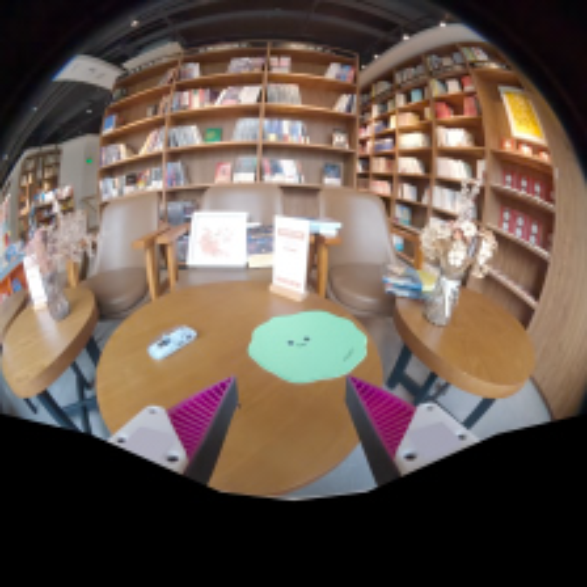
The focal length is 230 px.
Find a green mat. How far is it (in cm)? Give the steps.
Location: (307, 344)
Edges: (250, 345), (365, 345)
Size in pixels = 365 - 250 = 115 px
Actual size: about 24.2 cm
Depth = focal length * actual size / size in pixels = 230 * 24.2 / 115 = 48.4 cm
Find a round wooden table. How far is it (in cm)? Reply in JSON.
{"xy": [263, 394], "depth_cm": 34.5}
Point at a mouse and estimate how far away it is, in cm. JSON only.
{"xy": [174, 341], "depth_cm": 41.1}
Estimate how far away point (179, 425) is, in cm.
8.6
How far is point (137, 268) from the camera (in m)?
1.02
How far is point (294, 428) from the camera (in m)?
0.29
